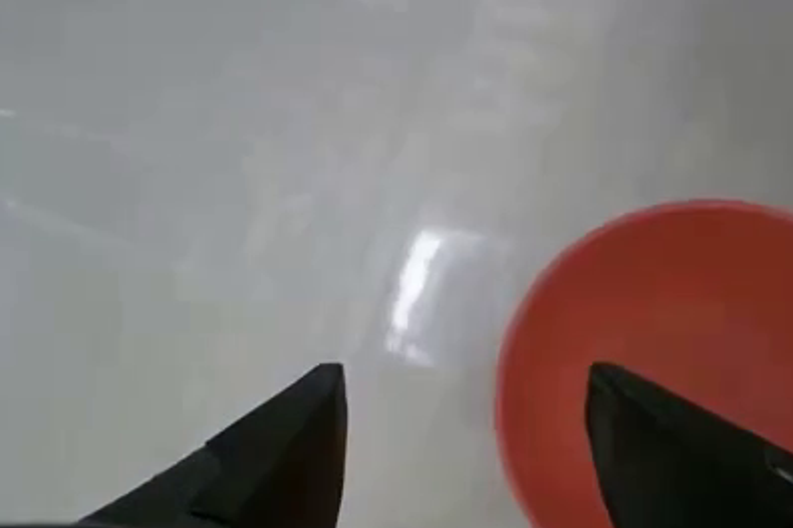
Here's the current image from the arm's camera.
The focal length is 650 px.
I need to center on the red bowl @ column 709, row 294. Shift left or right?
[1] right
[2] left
1
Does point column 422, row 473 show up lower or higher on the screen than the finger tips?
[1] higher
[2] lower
2
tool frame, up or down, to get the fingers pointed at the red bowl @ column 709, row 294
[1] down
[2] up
1
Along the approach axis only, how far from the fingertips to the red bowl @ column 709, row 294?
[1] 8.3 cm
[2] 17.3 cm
2
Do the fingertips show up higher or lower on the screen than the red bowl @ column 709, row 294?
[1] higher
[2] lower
2
